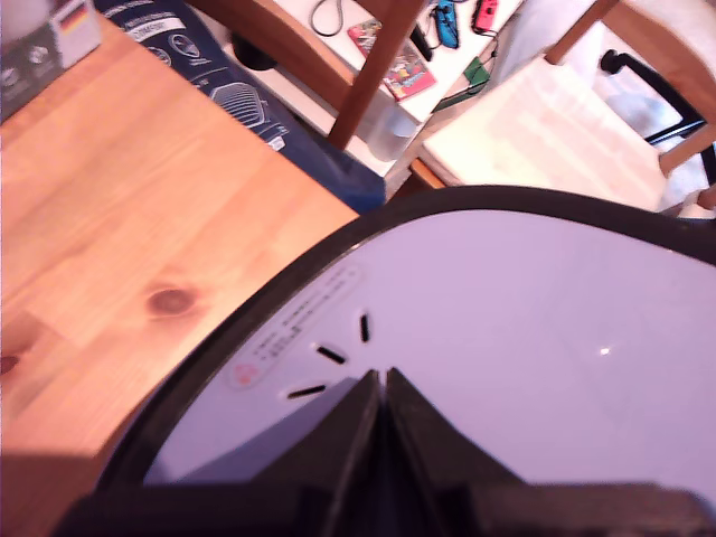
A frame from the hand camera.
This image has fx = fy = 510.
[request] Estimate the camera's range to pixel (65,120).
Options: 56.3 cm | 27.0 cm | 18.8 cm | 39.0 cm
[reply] 39.0 cm
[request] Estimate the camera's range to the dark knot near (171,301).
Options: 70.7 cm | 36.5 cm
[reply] 36.5 cm
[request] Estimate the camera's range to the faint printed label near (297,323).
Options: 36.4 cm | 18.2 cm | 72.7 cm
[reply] 18.2 cm
